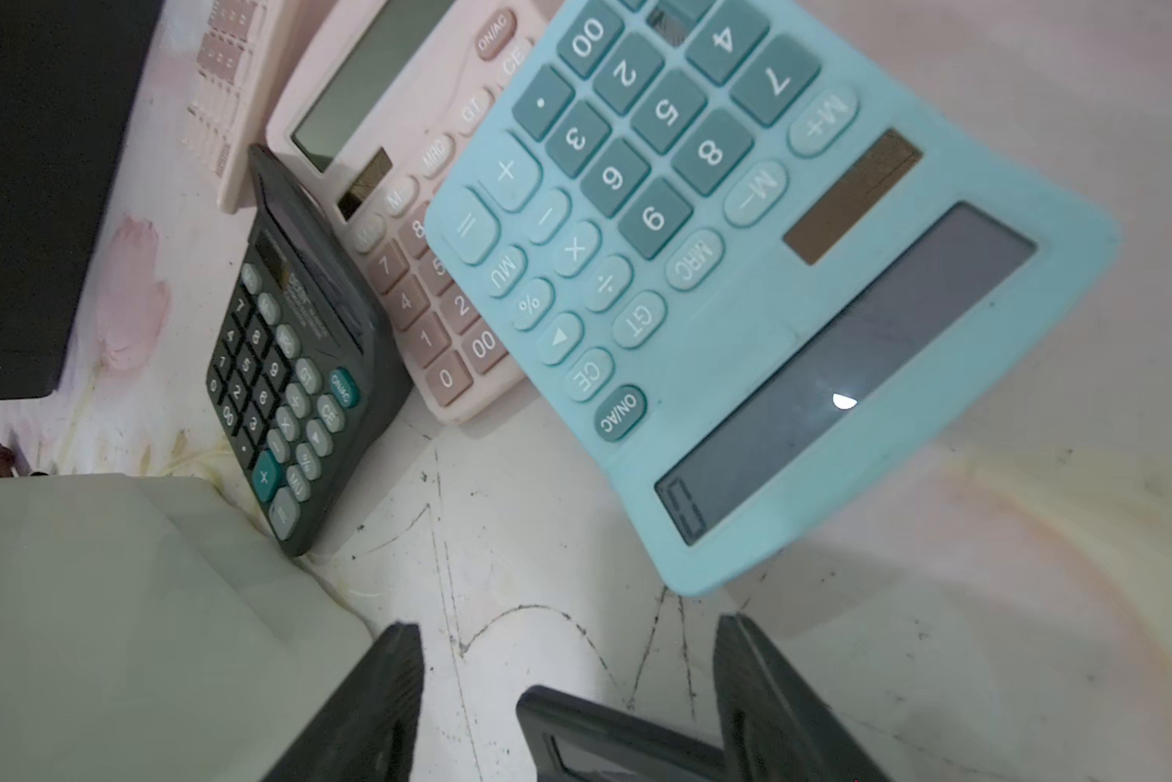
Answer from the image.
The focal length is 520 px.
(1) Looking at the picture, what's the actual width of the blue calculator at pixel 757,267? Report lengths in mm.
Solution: 148 mm
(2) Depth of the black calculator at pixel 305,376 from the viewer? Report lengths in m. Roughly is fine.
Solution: 0.23 m
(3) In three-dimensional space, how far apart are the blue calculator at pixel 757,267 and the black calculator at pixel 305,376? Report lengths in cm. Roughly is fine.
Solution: 19 cm
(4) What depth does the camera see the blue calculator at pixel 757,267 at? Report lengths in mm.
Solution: 134 mm
